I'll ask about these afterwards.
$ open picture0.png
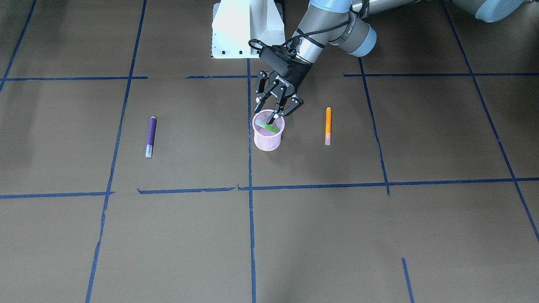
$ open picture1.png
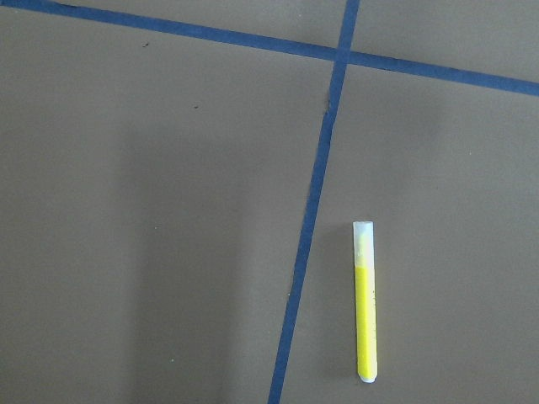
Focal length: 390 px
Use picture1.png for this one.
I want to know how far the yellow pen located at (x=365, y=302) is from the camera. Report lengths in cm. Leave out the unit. 32.0
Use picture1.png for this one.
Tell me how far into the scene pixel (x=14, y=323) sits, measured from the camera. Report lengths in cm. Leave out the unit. 34.4
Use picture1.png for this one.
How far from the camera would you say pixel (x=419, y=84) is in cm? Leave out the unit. 31.1
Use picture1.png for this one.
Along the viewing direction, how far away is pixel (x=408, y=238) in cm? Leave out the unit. 32.0
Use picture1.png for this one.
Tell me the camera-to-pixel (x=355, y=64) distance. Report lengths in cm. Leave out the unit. 31.2
